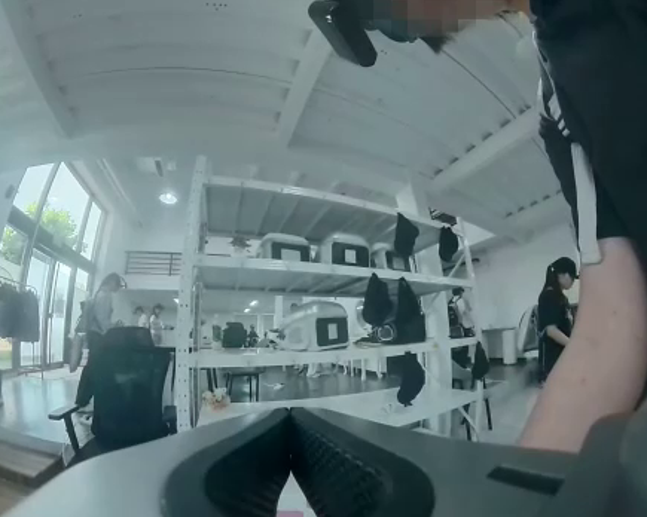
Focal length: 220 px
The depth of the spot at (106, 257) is 2.11 meters.
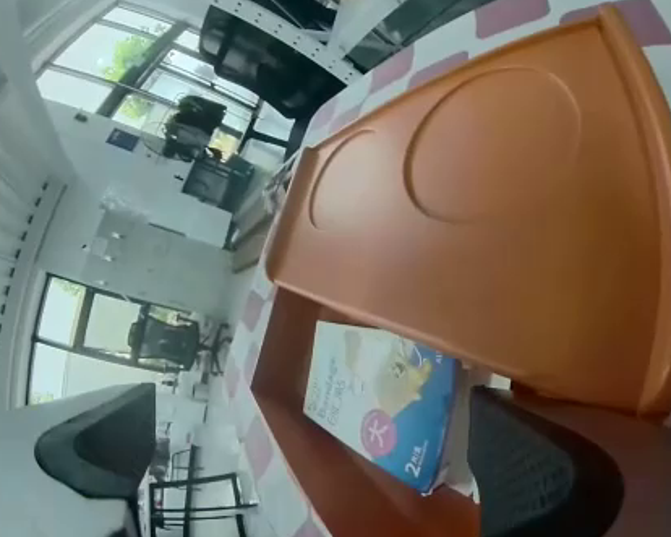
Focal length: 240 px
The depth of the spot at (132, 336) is 1.31 meters.
